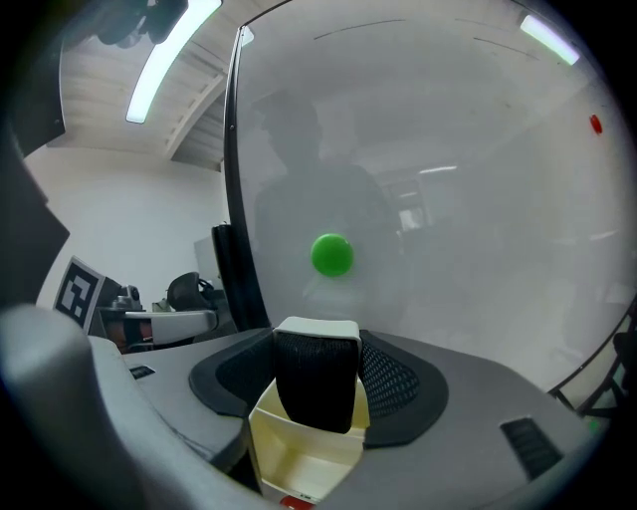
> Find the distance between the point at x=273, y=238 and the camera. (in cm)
13.9 centimetres
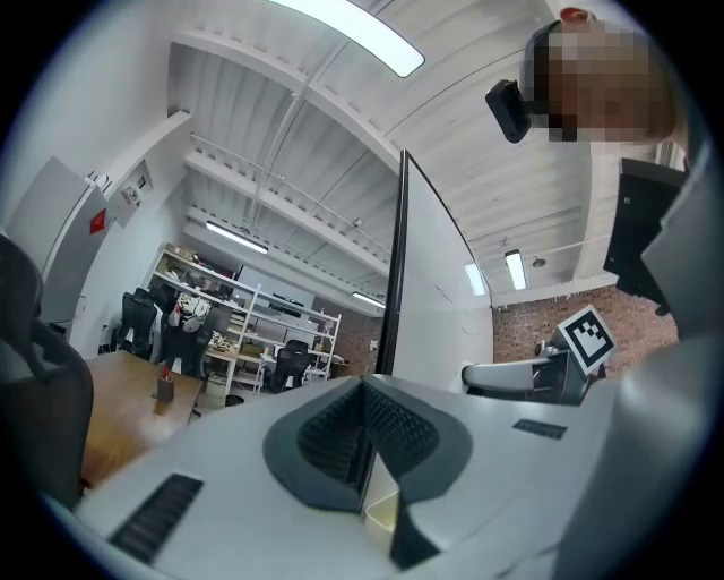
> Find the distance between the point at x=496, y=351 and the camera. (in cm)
332.3 centimetres
